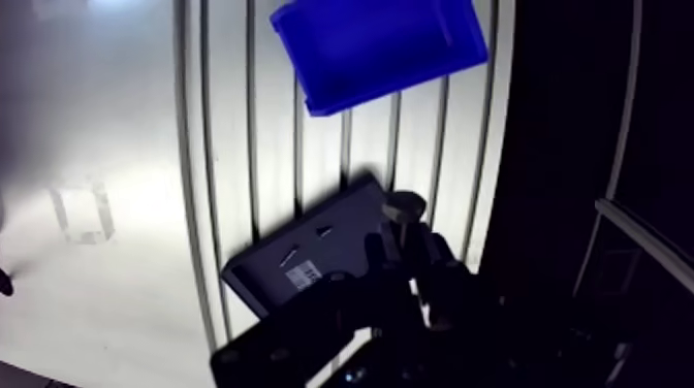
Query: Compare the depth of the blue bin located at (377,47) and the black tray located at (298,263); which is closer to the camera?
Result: The blue bin
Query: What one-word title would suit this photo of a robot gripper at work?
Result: Grasping
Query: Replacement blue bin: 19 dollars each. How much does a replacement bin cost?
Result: 19 dollars
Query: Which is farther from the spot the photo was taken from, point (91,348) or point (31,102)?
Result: Point (91,348)
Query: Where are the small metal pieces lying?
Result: They are lying in the dark tray, near a white label.
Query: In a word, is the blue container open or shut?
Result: Open
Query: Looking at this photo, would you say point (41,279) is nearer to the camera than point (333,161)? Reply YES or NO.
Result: NO
